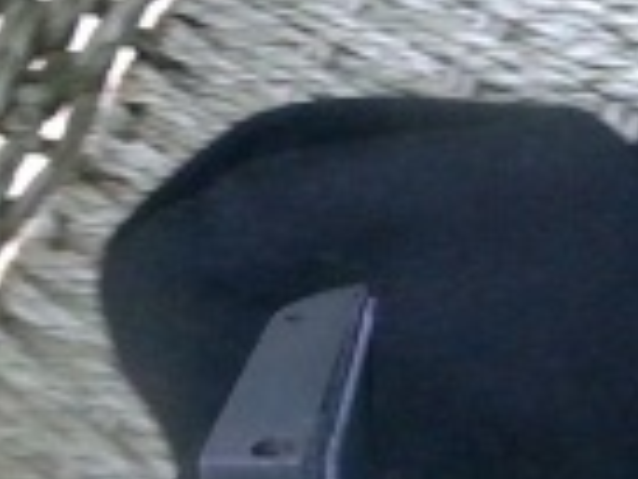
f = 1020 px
how far is the spot at (x=486, y=123) from the spot at (x=300, y=337) in real life
I need it in metres.
0.060 m

Let me know the depth of the spot at (x=193, y=137). I need it in metres.
0.171 m

How far back from the lens is the spot at (x=300, y=337)? I need it in metres.
0.092 m

distance the spot at (x=193, y=137) and the spot at (x=253, y=448)
I need it in metres.
0.103 m

distance camera the spot at (x=253, y=448)
I need it in metres.
0.074 m

